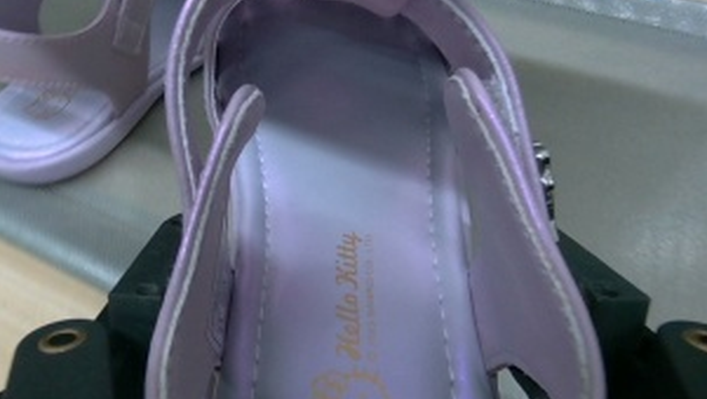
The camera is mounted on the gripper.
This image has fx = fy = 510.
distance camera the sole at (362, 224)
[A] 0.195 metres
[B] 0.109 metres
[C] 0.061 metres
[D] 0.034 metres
[B]
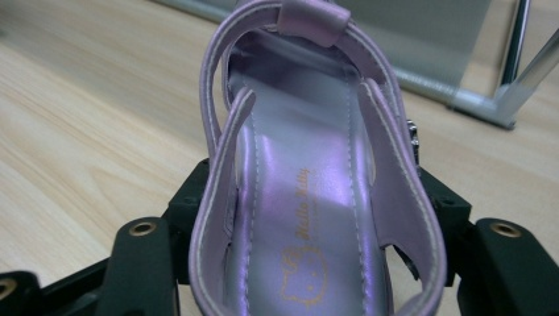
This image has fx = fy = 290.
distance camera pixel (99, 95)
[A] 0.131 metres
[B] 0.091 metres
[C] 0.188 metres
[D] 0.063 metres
[C]
